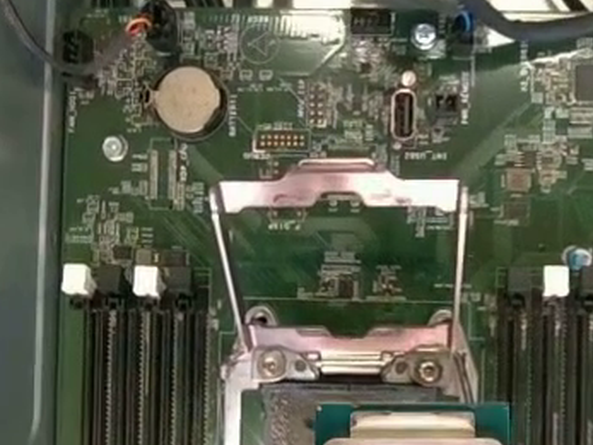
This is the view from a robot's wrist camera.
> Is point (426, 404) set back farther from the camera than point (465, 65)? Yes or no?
no
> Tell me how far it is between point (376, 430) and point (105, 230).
~10.8 cm
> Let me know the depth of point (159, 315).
~20.8 cm
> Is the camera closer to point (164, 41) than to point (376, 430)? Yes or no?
no
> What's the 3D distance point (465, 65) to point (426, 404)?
~10.3 cm
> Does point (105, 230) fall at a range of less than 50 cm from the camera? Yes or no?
yes
